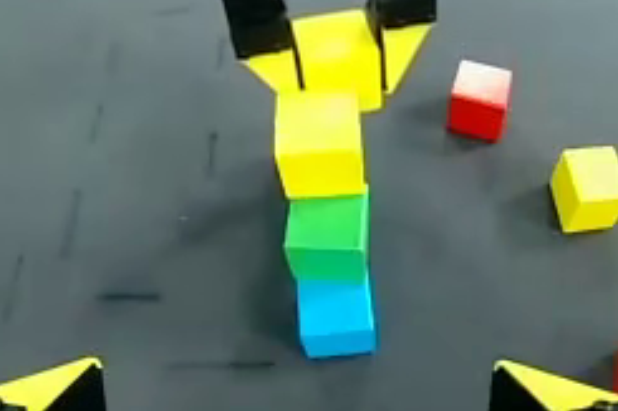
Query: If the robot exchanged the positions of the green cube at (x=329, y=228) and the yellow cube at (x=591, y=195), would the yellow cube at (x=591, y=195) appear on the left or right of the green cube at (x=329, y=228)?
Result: Left.
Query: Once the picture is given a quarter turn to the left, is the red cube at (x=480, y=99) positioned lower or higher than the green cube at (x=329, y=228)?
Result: Higher.
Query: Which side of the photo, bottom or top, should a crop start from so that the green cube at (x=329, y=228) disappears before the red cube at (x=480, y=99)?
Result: Bottom.
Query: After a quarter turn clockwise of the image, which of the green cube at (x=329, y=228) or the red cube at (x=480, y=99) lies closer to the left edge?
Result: The green cube.
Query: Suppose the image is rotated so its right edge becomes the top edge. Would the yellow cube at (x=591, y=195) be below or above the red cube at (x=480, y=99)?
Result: Above.
